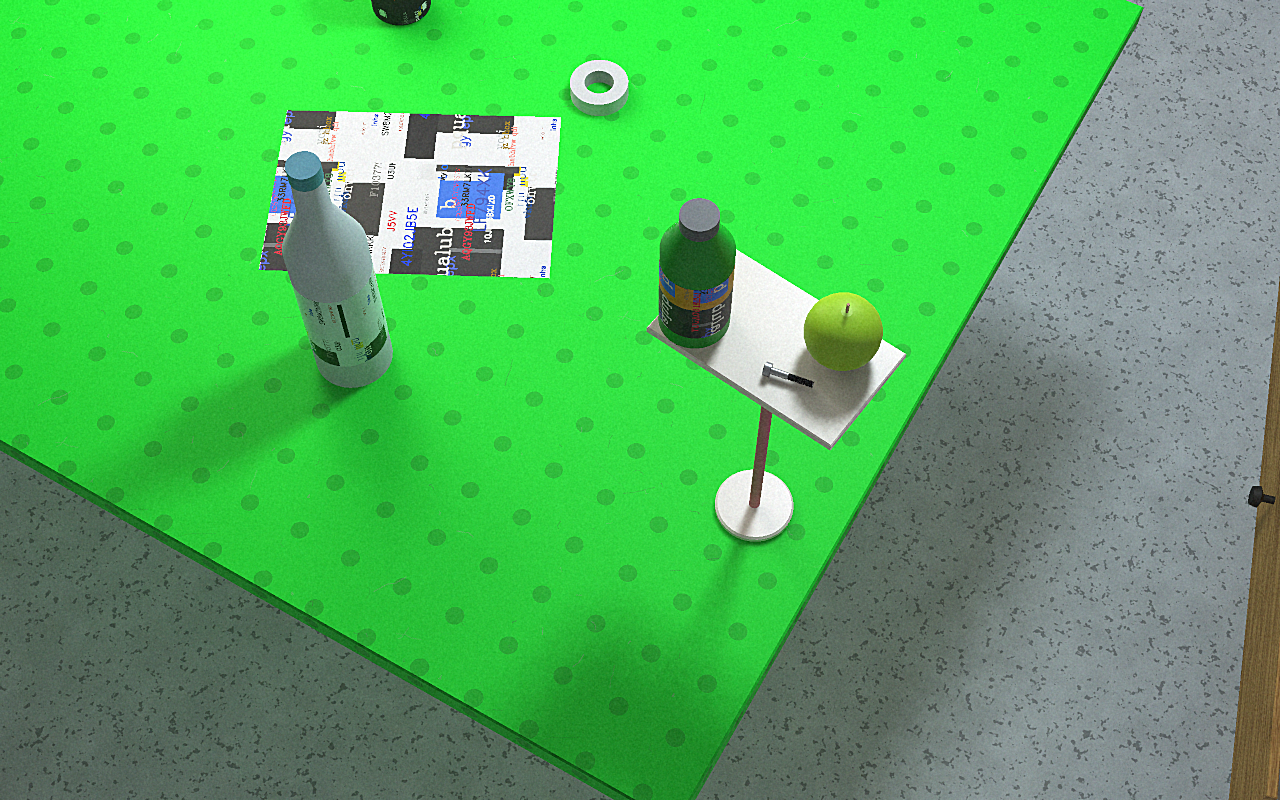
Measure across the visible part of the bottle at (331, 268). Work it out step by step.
Physical span ≈ 7.3 cm
Edges: (290, 279), (371, 258)
Span in the image = √((371 − 290)² + (279 − 258)²) = 84 px
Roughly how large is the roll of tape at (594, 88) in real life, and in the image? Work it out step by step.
Physical span ≈ 6.1 cm
Edges: (570, 88), (627, 88)
Span in the image = 627 − 570 = 57 px
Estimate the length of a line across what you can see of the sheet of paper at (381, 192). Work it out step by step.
Physical span ≈ 29.6 cm
Edges: (273, 189), (554, 197)
Span in the image = √((554 − 273)² + (197 − 189)²) = 281 px
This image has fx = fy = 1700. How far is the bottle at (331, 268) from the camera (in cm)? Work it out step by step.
Distance = focal length × physical span ÷ span in the image = 1700 × 7.3 ÷ 84 = 147.7 cm
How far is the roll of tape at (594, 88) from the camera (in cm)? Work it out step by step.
Distance = focal length × physical span ÷ span in the image = 1700 × 6.1 ÷ 57 = 181.9 cm
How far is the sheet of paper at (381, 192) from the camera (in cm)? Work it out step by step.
Distance = focal length × physical span ÷ span in the image = 1700 × 29.6 ÷ 281 = 179.1 cm
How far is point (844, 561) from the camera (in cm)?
252.3
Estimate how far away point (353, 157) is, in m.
1.805
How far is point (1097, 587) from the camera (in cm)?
250.2
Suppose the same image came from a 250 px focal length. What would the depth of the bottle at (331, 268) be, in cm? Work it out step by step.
Distance = focal length × physical span ÷ span in the image = 250 × 7.3 ÷ 84 = 21.7 cm
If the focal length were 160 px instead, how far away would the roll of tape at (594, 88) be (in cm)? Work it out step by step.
Distance = focal length × physical span ÷ span in the image = 160 × 6.1 ÷ 57 = 17.1 cm
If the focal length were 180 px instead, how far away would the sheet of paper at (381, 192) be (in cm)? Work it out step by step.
Distance = focal length × physical span ÷ span in the image = 180 × 29.6 ÷ 281 = 19.0 cm
